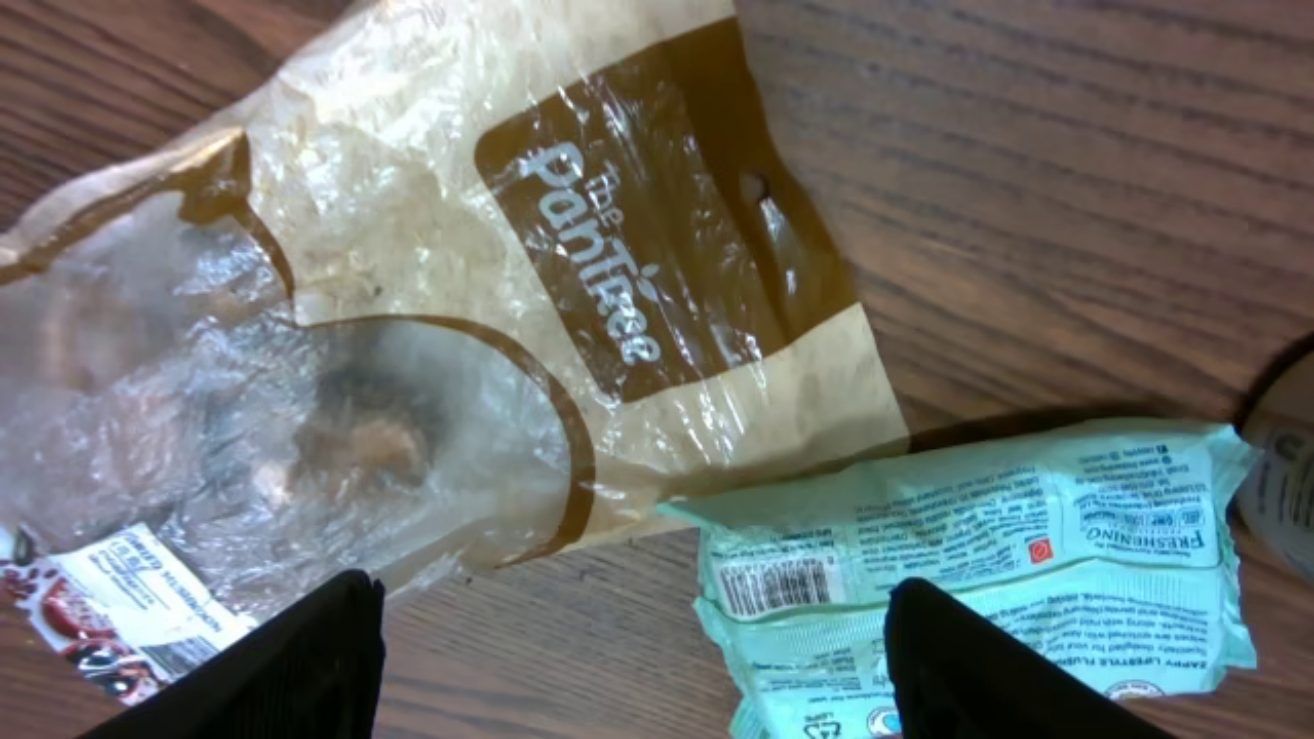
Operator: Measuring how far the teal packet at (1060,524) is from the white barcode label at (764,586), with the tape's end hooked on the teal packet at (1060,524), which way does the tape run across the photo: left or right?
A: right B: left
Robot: B
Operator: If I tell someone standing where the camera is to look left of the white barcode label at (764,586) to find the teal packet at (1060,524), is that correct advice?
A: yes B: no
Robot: B
